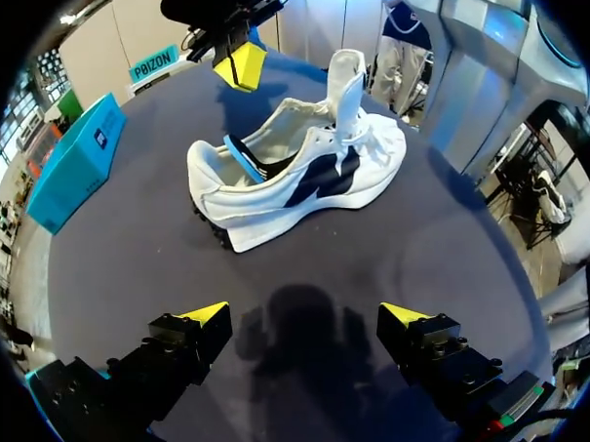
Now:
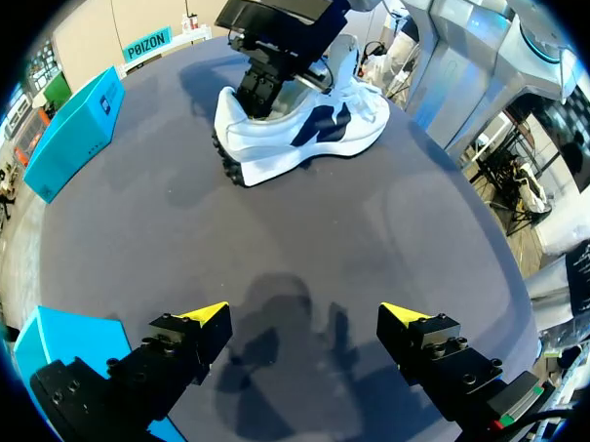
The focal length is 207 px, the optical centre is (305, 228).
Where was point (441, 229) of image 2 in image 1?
[461, 288]
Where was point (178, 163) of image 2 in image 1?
[170, 216]
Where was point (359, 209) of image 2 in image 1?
[367, 277]
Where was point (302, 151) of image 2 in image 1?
[300, 210]
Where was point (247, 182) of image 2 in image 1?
[237, 249]
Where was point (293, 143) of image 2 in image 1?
[286, 205]
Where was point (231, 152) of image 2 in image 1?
[213, 220]
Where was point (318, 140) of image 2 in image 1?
[318, 196]
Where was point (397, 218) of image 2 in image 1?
[412, 283]
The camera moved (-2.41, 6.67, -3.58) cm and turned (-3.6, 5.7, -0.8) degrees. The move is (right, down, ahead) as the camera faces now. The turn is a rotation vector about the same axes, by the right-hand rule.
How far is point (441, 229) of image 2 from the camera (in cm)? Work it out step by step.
In image 1: (461, 288)
Lens distortion: too large to triangulate
Depth ≈ 26.8 cm
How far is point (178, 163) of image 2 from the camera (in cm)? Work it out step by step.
In image 1: (170, 216)
Lens distortion: too large to triangulate
Depth ≈ 27.2 cm
